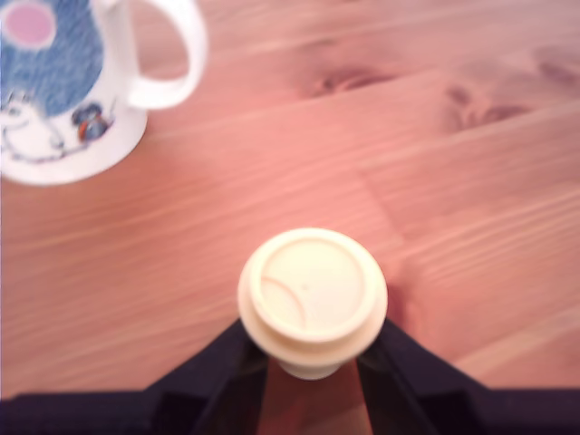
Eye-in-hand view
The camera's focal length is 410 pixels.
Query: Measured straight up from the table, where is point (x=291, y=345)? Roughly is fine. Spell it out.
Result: Five centimetres
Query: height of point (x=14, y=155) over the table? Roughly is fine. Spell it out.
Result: Two centimetres
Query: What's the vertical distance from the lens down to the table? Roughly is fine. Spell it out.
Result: Fourteen centimetres
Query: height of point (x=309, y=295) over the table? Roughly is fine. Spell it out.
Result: Five centimetres
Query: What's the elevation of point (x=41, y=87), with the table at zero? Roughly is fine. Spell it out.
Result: Five centimetres
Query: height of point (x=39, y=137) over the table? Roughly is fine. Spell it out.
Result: Three centimetres
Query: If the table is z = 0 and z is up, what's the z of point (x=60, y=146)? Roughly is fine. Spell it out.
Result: Two centimetres
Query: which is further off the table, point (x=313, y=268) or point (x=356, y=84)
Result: Point (x=313, y=268)
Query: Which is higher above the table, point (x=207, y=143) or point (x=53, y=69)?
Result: Point (x=53, y=69)
